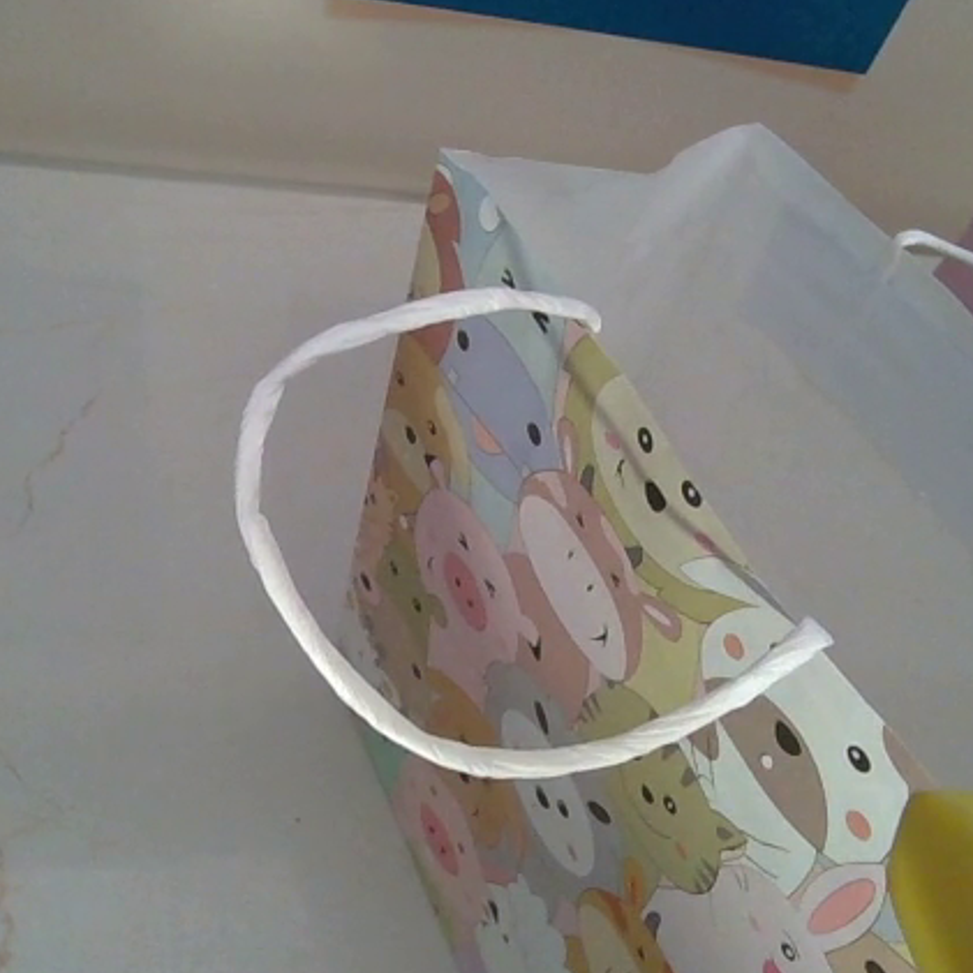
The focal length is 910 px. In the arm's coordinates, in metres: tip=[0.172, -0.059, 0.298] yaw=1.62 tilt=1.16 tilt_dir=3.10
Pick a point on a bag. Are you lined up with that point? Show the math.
Bag: pixel (606, 620)
Where the gripper would land if it went straight down: below the picture
Offset right in the picture ≈ 0.055 m
Offset up in the picture ≈ 0.078 m
Picture right, in the arm's axes = (cos(yaw), sin(yaw)) = (cos(1.62), sin(1.62)) = (-0.049, 0.999)
Picture up, in the arm's axes = (-sin(yaw), cos(yaw)) = (-0.999, -0.049)
Move = offset right × picture right + offset up × picture up = 0.055 × (-0.049, 0.999) + 0.078 × (-0.999, -0.049) = (-0.081, 0.051) m
Target = tip + move = (0.172, -0.059) + (-0.081, 0.051) = (0.091, -0.008) m
Distance to move = √((-0.081)² + 0.051²) = 0.096 m
Lined up (within 0.02 m)? 0.096 ≥ 0.02, so no
